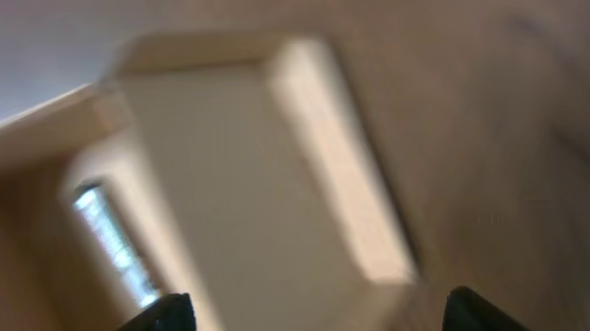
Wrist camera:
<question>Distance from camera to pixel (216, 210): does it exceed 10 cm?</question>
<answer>Yes.</answer>
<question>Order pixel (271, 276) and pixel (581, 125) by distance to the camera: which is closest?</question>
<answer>Pixel (271, 276).</answer>
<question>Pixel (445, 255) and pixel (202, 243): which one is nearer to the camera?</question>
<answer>Pixel (202, 243).</answer>
